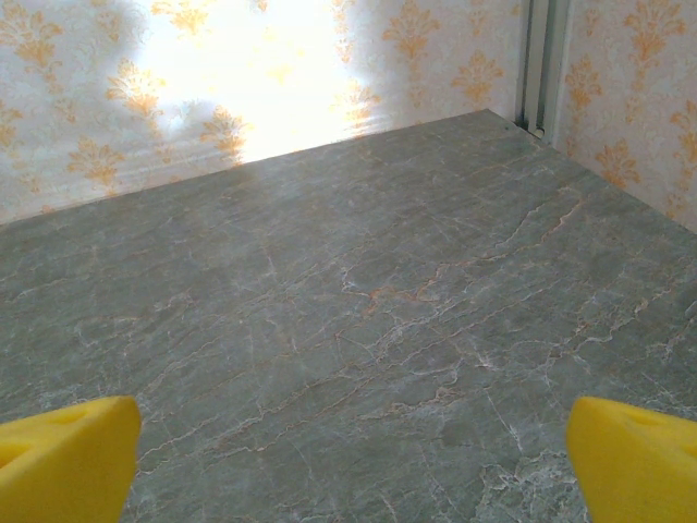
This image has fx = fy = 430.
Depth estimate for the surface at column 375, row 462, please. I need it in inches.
7.3
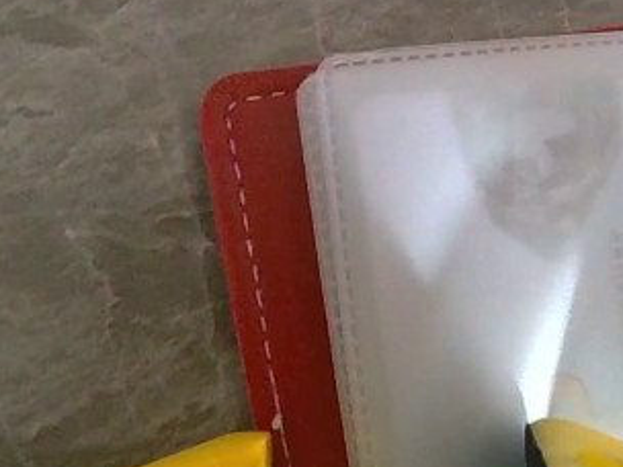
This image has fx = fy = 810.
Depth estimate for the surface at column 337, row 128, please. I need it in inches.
3.4
